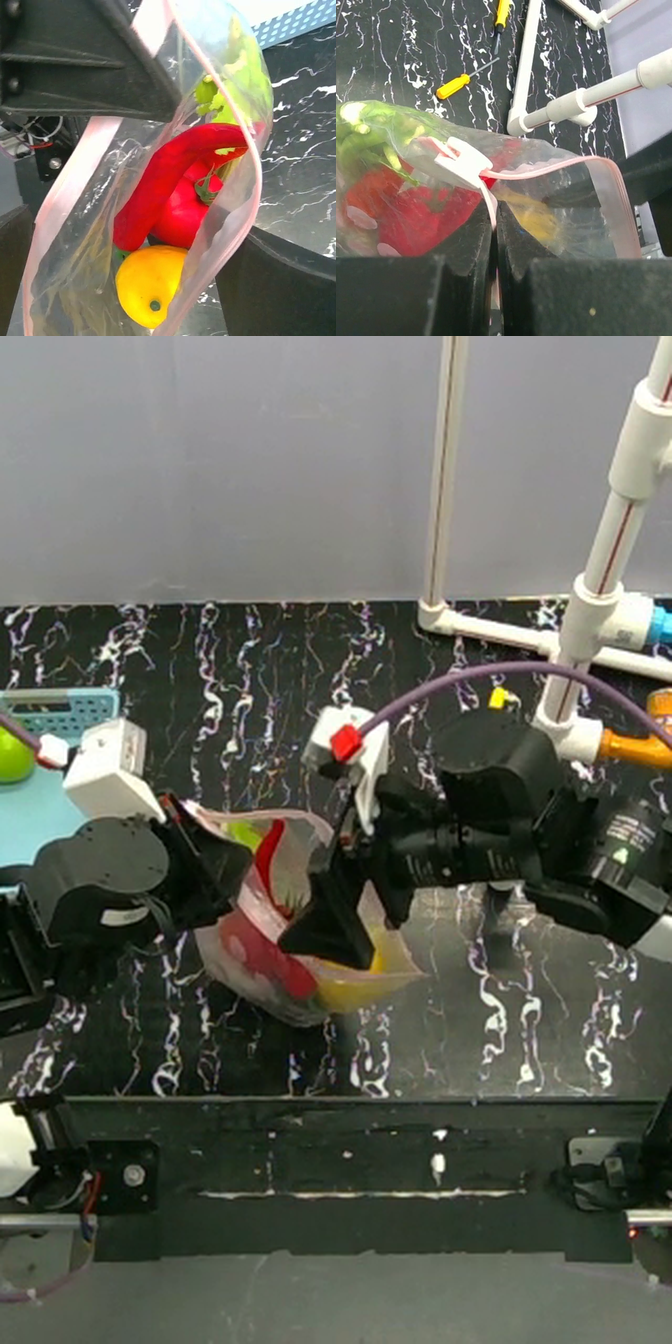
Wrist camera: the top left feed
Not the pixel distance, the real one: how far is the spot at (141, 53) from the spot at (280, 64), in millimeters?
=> 421 millimeters.
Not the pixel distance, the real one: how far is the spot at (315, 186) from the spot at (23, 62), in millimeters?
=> 412 millimeters.
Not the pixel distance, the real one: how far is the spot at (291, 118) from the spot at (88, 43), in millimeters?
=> 403 millimeters.
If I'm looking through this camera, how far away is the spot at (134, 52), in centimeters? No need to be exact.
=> 12 centimeters.
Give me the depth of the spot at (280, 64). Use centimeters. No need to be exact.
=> 49 centimeters.
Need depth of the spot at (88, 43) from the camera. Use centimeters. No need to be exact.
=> 12 centimeters.
